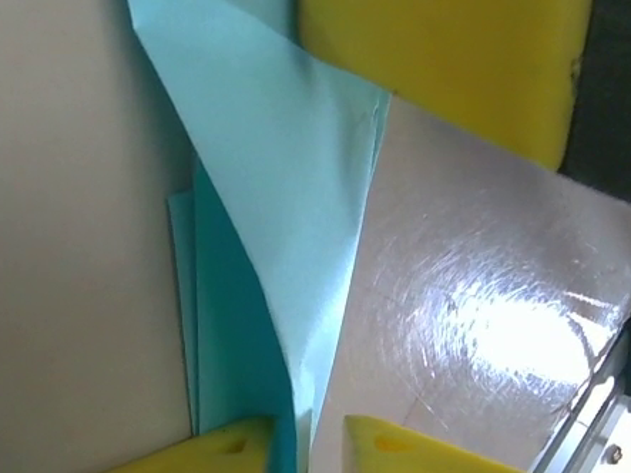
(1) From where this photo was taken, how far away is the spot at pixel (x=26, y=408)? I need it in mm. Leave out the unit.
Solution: 64
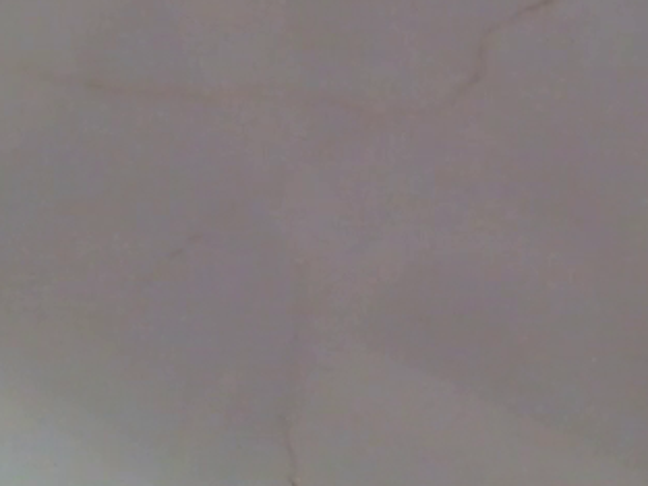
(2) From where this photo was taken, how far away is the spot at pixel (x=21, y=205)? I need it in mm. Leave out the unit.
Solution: 265
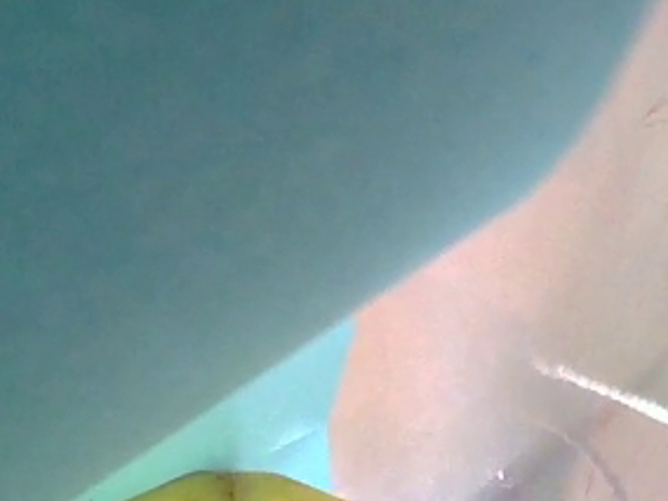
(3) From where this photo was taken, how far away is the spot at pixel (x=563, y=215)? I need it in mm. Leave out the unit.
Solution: 155
